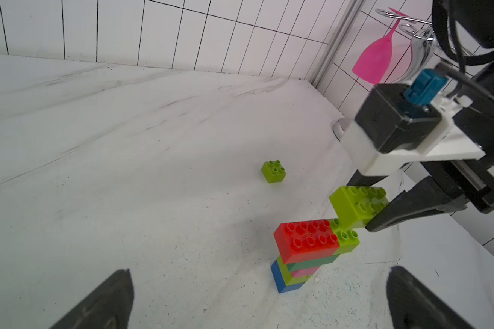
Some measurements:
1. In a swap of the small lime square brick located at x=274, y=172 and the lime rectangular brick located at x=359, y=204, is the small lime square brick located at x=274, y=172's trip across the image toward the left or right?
right
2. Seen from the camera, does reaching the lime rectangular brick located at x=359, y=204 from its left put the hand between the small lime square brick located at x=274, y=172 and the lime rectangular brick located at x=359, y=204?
yes
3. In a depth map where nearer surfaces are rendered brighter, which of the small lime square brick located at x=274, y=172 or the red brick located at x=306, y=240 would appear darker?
the small lime square brick
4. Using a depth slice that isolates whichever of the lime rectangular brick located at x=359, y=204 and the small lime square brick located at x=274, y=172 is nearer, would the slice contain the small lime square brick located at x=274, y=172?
no
